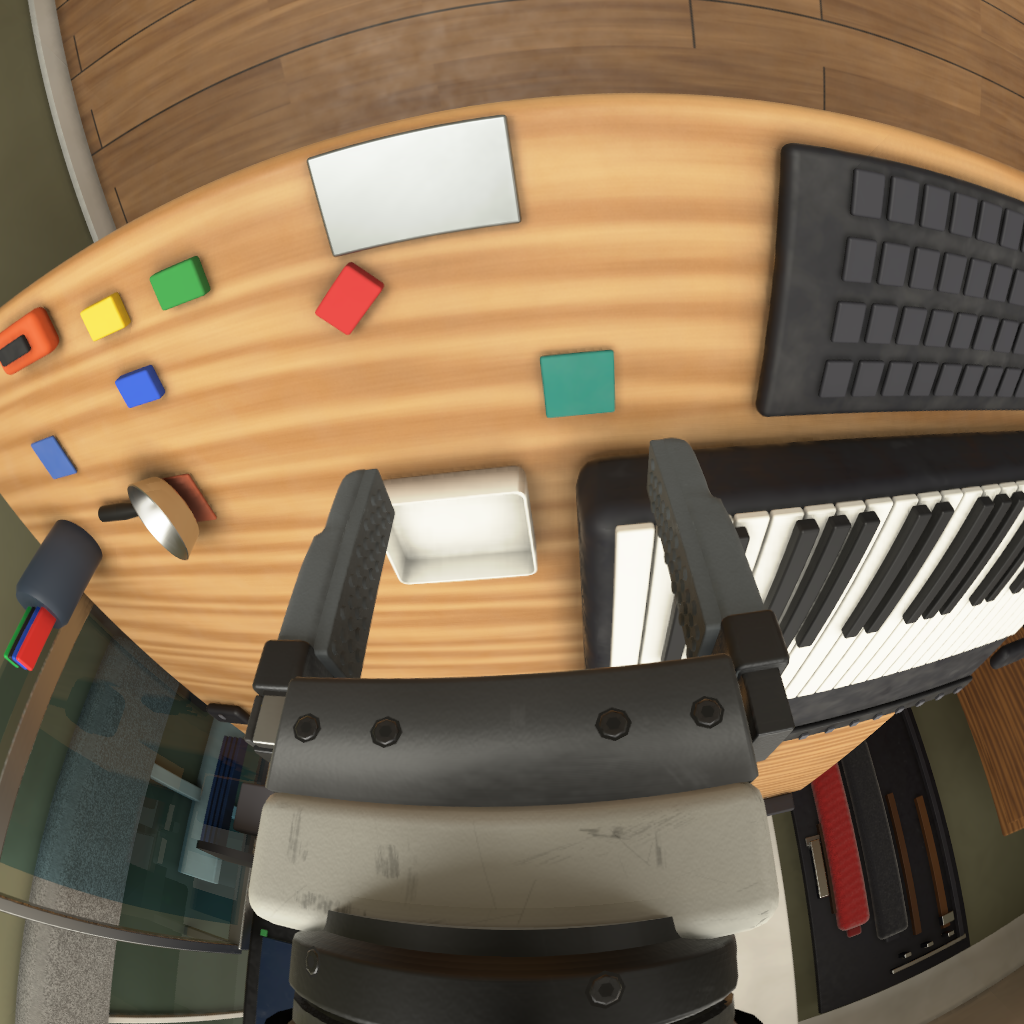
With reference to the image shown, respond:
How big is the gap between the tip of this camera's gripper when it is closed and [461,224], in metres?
0.263

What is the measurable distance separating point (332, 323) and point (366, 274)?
48mm

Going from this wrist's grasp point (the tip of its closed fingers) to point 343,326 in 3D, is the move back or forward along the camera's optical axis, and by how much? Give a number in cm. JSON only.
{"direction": "forward", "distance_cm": 22.6}

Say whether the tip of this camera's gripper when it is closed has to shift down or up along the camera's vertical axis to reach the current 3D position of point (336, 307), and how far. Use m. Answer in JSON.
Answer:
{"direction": "up", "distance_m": 0.146}

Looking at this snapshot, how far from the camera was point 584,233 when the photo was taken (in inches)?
12.62

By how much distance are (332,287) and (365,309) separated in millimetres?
31

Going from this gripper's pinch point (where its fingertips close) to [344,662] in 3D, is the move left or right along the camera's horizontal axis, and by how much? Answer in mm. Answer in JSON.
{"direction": "left", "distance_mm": 34}

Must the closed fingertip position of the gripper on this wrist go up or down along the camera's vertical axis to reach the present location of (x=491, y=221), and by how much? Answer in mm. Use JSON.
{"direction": "up", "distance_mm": 191}

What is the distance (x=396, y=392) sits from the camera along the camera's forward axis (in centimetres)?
41.6

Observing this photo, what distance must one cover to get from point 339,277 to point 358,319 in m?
0.037

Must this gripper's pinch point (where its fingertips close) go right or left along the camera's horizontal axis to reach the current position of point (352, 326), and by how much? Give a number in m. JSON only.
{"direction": "left", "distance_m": 0.123}

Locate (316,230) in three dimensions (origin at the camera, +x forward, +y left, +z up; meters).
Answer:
(0.312, 0.144, 0.207)

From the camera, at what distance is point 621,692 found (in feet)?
0.214

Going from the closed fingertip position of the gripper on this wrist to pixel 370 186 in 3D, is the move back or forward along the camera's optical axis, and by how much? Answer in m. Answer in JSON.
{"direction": "forward", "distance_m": 0.155}

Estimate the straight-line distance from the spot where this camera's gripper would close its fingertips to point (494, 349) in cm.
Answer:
28.6

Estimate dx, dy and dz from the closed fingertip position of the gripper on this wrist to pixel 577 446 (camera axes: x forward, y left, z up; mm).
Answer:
(327, -59, 51)

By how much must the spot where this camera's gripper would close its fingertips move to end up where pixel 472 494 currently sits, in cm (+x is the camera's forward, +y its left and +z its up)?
(31.7, 3.6, 0.7)

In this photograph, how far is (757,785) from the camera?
4.872ft

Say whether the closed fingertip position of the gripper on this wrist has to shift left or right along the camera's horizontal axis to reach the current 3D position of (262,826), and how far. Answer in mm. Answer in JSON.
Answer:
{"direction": "left", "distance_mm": 35}

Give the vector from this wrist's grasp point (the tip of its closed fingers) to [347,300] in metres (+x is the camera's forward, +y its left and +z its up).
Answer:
(0.211, 0.124, 0.149)
